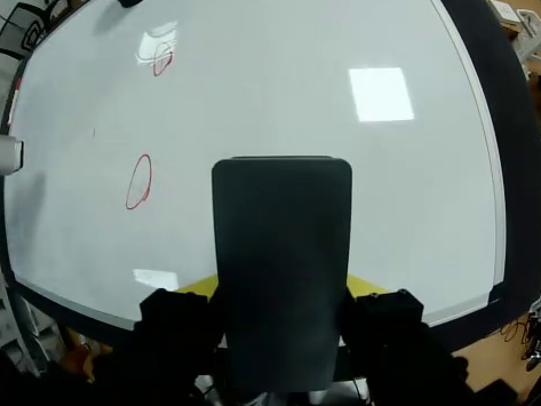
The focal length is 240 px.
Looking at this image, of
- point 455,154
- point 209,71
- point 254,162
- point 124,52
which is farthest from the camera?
point 124,52

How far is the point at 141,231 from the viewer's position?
0.220 m

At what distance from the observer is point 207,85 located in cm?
20.7

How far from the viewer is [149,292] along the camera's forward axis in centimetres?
22.0

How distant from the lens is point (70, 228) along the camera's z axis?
9.55 inches

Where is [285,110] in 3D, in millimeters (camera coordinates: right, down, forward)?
(13, -79, 195)

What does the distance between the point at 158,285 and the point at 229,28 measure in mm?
279

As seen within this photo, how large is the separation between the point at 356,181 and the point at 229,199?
13.7 cm

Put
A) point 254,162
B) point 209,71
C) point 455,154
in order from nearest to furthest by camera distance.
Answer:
point 254,162 < point 455,154 < point 209,71

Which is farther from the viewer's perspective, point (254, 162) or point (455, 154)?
point (455, 154)

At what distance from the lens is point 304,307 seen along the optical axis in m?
0.083

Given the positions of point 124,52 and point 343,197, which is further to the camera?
point 124,52

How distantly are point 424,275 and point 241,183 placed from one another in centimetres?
19.1

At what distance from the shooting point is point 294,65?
7.60 inches

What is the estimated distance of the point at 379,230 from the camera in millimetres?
184

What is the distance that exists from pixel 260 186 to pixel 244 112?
0.476ft

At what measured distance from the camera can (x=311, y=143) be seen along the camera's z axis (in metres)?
0.192

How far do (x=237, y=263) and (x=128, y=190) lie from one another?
0.199m

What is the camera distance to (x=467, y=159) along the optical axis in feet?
0.549

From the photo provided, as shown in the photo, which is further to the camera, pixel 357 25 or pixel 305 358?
pixel 357 25

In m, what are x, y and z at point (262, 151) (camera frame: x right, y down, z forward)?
(-0.007, -0.043, 0.198)

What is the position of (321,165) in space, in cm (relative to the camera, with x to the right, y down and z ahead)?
(1.7, -1.2, 7.6)

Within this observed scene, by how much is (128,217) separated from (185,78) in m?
0.156
